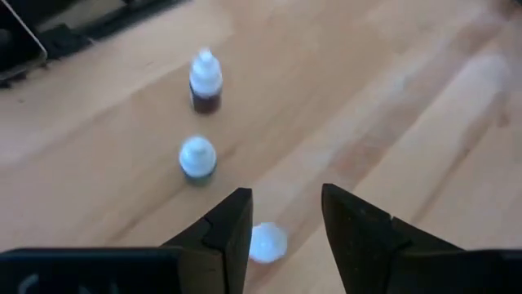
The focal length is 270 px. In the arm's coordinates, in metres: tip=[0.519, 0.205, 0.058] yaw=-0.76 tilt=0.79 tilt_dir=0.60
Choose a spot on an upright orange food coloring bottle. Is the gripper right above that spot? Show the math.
Upright orange food coloring bottle: at (267, 243)
Going straight down, the gripper lands at: (263, 215)
Error right in the picture ≈ 0.002 m
Error up in the picture ≈ -0.016 m
Picture right, in the arm's axes = (cos(yaw), sin(yaw)) = (cos(-0.76), sin(-0.76)) = (0.725, -0.689)
Picture up, in the arm's axes = (-sin(yaw), cos(yaw)) = (0.689, 0.725)
Move = error right × picture right + error up × picture up = 0.002 × (0.725, -0.689) + (-0.016) × (0.689, 0.725) = (-0.010, -0.013) m
Target = tip + move = (0.519, 0.205) + (-0.010, -0.013) = (0.509, 0.192) m
Length of the move = √((-0.010)² + (-0.013)²) = 0.016 m
Lined up (within 0.02 m)? 0.016 < 0.02, so yes
